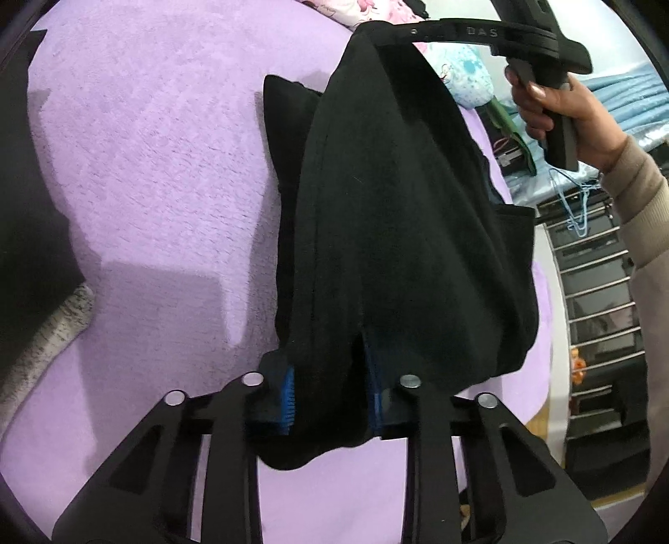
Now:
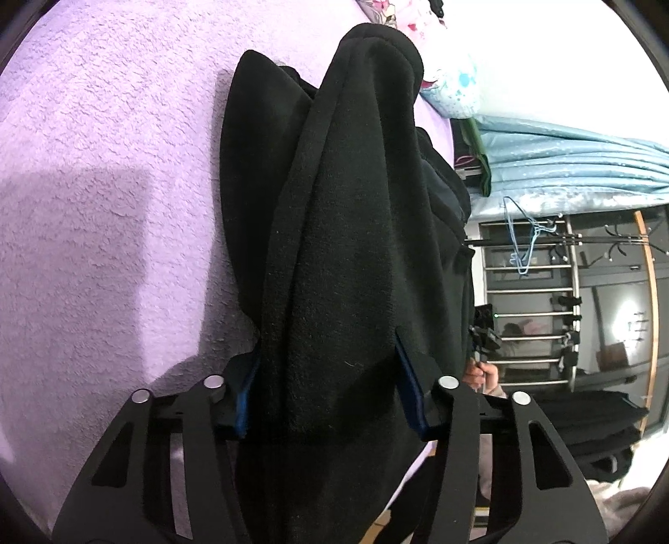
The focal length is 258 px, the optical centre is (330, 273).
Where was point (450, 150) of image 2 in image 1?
[485, 138]
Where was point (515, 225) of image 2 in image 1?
[568, 198]
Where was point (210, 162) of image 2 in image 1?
[262, 136]
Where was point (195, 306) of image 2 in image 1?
[258, 204]
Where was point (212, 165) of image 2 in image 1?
[263, 137]
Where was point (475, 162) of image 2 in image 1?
[511, 144]
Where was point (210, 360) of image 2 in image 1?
[267, 238]
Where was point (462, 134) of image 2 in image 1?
[491, 120]
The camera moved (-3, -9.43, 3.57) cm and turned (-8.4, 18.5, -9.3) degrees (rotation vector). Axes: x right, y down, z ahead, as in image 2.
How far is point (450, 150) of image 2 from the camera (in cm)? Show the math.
Match in image 1: (485, 138)
Lens distortion: too large to triangulate
Depth ≈ 78.5 cm
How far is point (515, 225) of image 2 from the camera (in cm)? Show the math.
Match in image 1: (568, 198)
Lens distortion: too large to triangulate
Depth ≈ 114.7 cm
